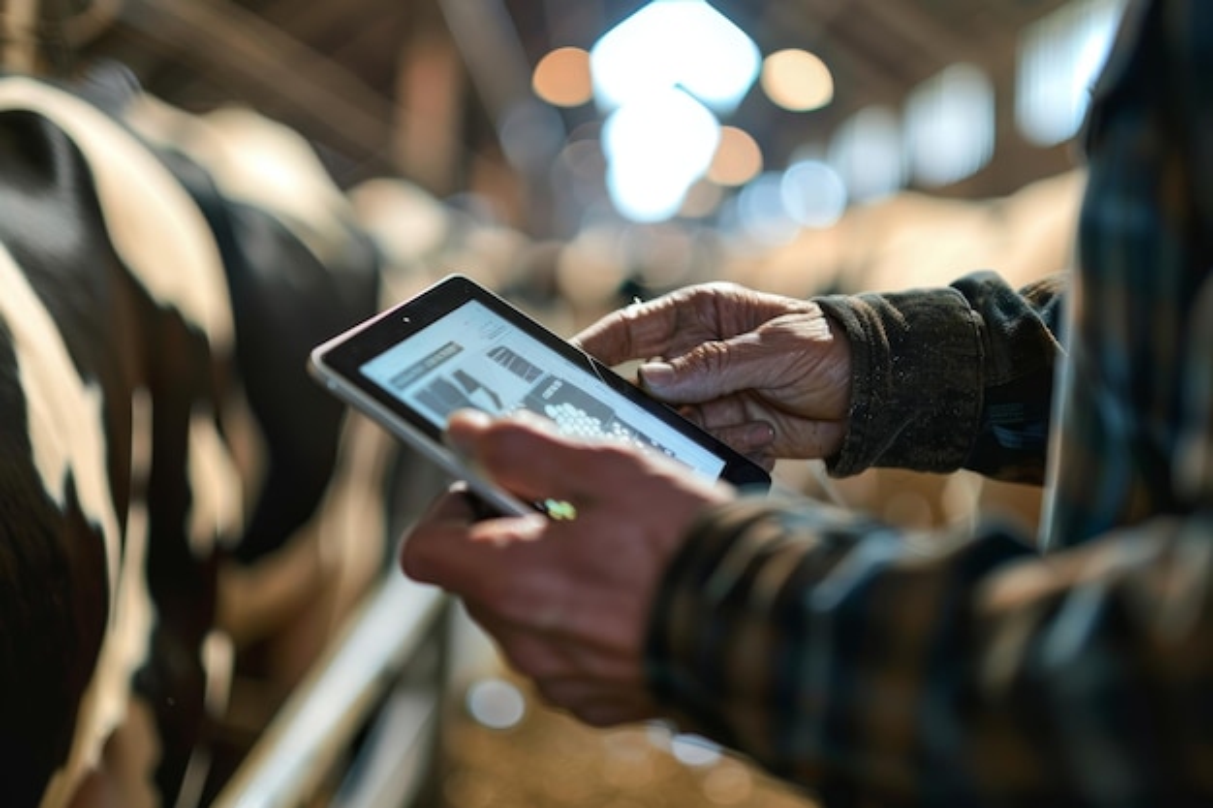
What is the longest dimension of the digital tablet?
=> about 8.3 inches
